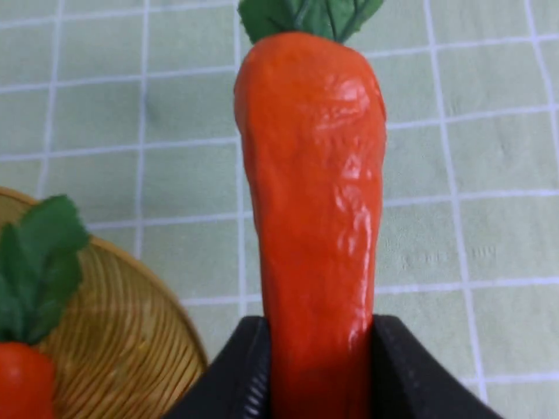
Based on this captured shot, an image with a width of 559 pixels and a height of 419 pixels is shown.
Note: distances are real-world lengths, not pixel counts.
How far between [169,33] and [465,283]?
0.185 meters

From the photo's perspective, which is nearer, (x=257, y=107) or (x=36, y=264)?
(x=257, y=107)

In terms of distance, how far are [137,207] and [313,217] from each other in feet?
0.530

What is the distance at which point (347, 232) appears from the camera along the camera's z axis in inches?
3.84

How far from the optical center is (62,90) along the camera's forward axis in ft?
0.874

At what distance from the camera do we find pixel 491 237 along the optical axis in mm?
217

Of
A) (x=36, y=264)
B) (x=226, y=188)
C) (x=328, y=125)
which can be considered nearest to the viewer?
(x=328, y=125)

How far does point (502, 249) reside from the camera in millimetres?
215

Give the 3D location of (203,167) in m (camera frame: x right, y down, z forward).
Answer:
(-0.035, -0.019, 0.244)

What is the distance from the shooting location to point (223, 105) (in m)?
0.253

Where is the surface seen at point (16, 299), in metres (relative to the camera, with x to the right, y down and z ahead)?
(-0.094, 0.032, 0.193)

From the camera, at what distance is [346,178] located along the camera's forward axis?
97 mm

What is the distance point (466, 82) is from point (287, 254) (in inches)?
6.96

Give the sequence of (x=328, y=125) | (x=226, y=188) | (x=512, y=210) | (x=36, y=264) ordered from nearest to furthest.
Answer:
(x=328, y=125)
(x=36, y=264)
(x=512, y=210)
(x=226, y=188)

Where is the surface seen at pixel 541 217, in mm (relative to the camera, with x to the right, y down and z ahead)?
(109, 3, 216)

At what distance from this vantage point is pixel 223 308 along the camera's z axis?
22.4cm

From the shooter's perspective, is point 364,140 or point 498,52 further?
point 498,52

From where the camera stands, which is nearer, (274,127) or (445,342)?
(274,127)

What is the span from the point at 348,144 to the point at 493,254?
0.143 metres

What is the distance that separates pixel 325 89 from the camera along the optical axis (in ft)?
0.321

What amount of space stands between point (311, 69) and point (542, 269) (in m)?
0.158

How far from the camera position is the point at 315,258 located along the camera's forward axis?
97 millimetres

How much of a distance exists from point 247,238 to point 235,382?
14.7cm
